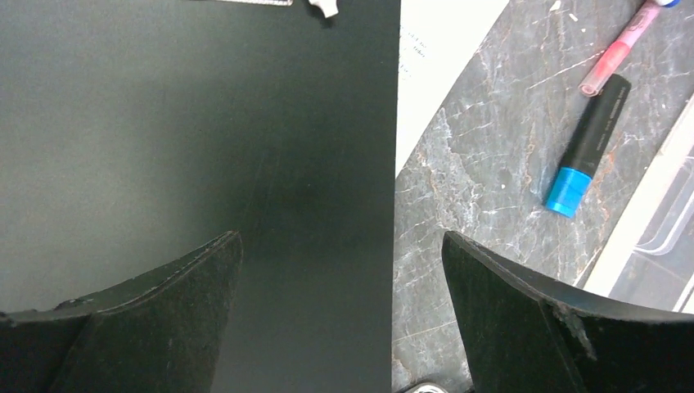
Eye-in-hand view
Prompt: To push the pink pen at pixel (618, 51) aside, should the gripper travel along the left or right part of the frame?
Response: right

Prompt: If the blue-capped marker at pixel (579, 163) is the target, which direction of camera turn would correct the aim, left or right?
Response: right

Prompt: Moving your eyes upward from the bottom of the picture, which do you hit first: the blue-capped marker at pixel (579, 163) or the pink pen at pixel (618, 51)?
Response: the blue-capped marker

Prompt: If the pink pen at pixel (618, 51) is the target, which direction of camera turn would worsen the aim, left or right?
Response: left

